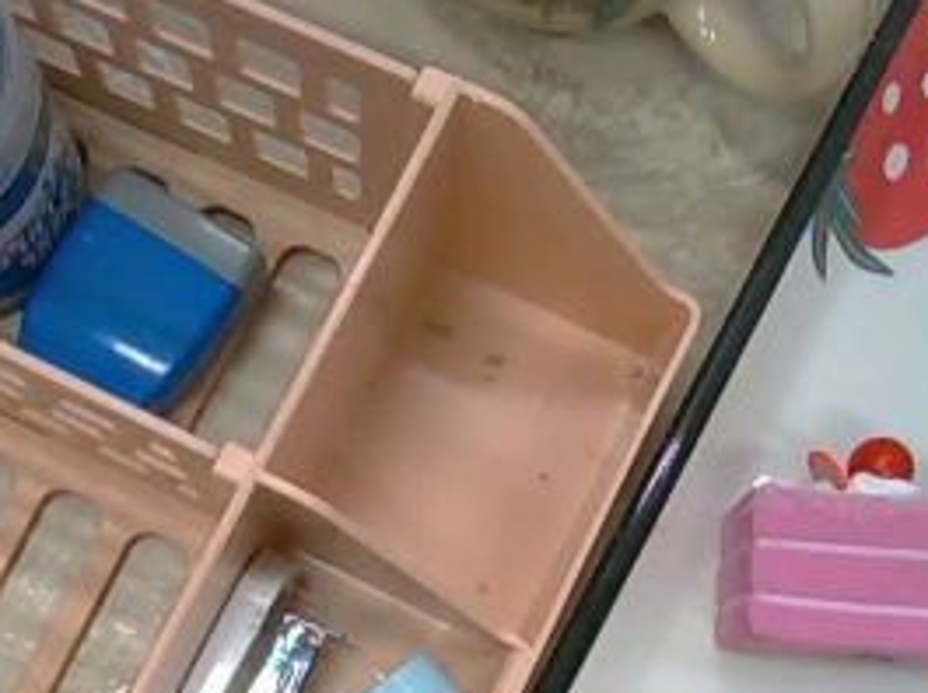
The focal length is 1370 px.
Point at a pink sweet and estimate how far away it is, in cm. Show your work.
Pixel: (828, 572)
Edge pixels: (885, 657), (898, 497)
Span in pixels = √((898 − 885)² + (657 − 497)²) = 161 px
True span ≈ 3.5 cm
Distance = focal length × true span ÷ span in pixels = 1370 × 3.5 ÷ 161 = 29.8 cm
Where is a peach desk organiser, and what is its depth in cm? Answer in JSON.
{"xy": [432, 407], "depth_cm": 33.0}
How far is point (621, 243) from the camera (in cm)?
27.8
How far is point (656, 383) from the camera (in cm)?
30.3
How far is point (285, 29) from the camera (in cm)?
26.0
